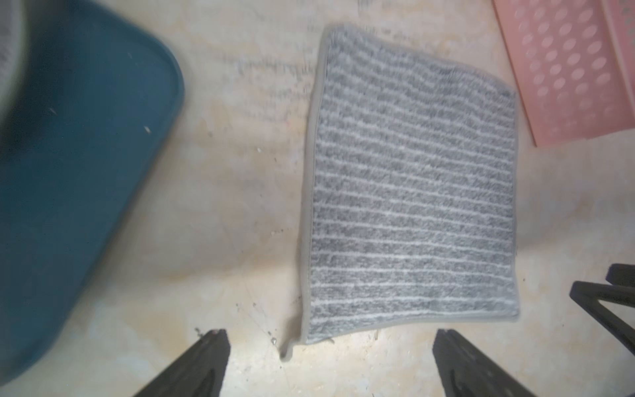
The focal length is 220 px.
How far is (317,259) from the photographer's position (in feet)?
0.59

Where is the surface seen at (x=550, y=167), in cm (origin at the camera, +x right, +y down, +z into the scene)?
(28.9, -4.5, 28.0)

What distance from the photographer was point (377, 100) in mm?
207

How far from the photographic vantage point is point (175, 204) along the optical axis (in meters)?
0.16

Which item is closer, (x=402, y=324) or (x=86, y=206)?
(x=86, y=206)

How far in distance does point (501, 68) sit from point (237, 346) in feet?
1.28

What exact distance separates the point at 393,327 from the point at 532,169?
0.25 meters

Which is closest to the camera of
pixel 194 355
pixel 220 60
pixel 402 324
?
pixel 194 355

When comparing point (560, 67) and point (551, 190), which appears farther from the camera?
point (551, 190)

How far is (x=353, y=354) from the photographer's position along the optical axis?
0.611 feet

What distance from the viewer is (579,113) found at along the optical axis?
225 millimetres

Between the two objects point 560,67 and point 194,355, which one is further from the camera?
point 560,67

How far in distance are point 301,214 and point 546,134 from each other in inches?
11.66

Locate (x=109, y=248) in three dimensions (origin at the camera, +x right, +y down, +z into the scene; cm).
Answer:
(-13.7, 2.6, 14.3)

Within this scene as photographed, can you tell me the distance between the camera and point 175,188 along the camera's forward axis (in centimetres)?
15.7

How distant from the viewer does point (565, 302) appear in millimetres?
272

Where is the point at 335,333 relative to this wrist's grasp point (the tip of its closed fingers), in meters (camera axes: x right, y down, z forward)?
(0.011, 0.048, 0.086)

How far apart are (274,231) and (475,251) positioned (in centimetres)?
20.5

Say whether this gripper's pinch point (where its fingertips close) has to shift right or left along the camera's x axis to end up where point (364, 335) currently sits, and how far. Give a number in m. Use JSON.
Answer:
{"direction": "right", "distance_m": 0.036}

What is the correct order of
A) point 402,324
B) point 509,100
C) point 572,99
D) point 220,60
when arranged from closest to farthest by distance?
point 220,60 → point 402,324 → point 572,99 → point 509,100

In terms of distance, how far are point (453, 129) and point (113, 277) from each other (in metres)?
0.31

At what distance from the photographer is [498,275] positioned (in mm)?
239

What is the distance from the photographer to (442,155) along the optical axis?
0.23 m

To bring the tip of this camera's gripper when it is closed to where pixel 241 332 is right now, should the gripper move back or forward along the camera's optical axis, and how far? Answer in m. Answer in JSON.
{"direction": "forward", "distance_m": 0.068}

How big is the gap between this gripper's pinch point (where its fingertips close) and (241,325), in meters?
0.10

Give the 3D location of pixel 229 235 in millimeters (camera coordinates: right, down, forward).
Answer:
(-69, 21, 165)

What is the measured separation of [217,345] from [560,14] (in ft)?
1.24
